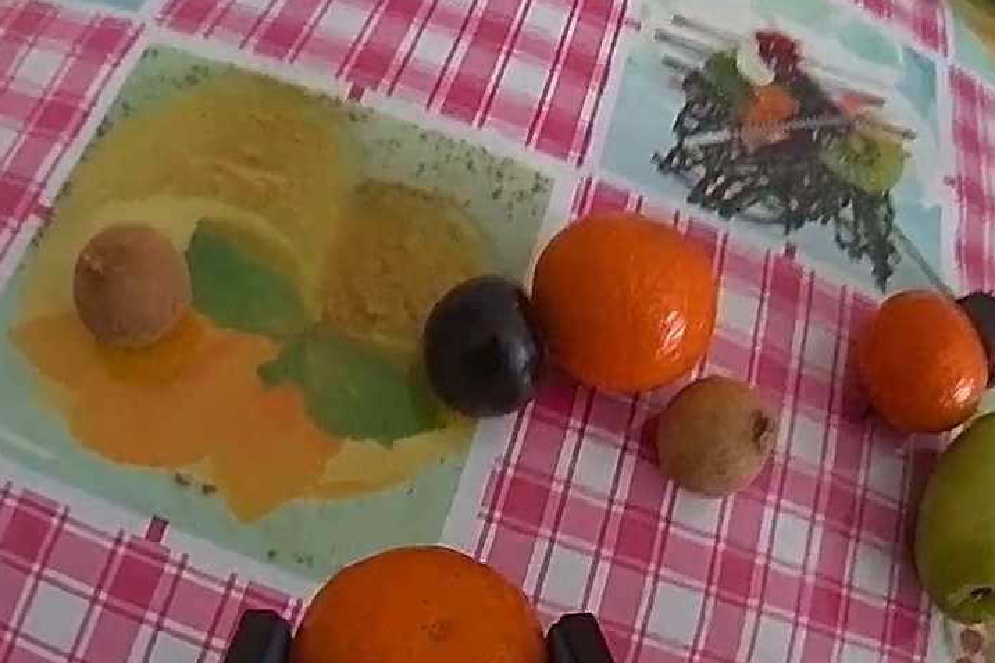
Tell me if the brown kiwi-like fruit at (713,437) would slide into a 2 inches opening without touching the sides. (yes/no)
yes

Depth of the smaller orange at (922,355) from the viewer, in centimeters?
17.3 centimeters

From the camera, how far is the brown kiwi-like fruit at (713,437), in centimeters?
16.6 centimeters

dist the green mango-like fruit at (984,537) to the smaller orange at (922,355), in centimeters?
4.5 centimeters

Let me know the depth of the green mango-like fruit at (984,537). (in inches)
6.2 inches

